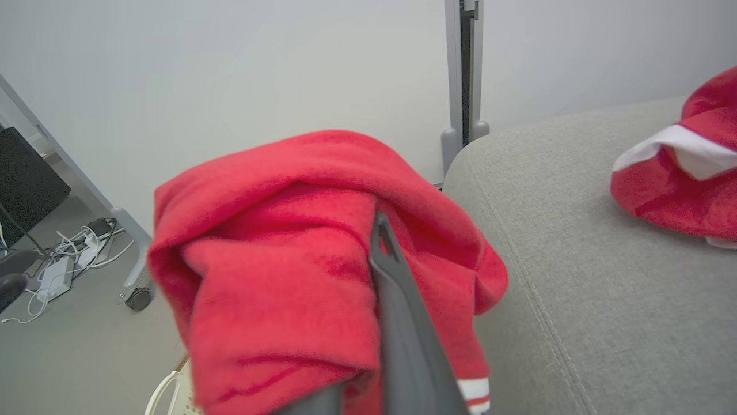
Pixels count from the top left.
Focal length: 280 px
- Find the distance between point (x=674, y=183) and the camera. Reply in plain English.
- The distance between the lens and point (x=674, y=183) is 18.8cm.
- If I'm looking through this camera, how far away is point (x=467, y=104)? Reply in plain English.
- From where the picture was taken, point (x=467, y=104) is about 66.5cm away.
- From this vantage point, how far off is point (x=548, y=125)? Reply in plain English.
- Measured from the camera, point (x=548, y=125) is 40.0cm away.
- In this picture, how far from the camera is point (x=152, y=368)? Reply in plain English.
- The depth at point (x=152, y=368) is 62.6cm.
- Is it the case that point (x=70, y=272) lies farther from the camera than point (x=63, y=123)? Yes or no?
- Yes.
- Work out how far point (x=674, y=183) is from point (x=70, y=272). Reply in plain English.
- The straight-line distance between point (x=674, y=183) and point (x=70, y=272) is 155.2cm.
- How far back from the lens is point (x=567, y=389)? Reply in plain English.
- The camera sees point (x=567, y=389) at a depth of 18.2cm.
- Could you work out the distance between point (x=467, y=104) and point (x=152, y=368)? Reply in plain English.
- As the crow flies, point (x=467, y=104) to point (x=152, y=368) is 96.0cm.
